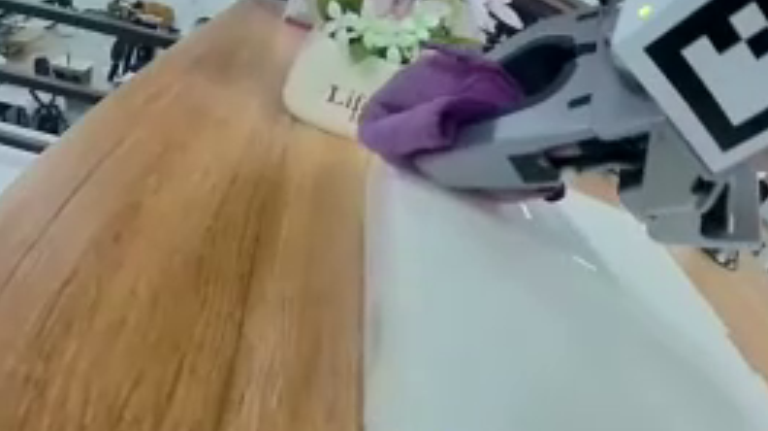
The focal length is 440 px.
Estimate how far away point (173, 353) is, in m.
0.165
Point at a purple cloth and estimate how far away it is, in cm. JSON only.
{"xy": [443, 91], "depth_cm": 21.1}
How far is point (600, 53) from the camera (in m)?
0.178
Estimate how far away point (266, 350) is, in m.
0.188
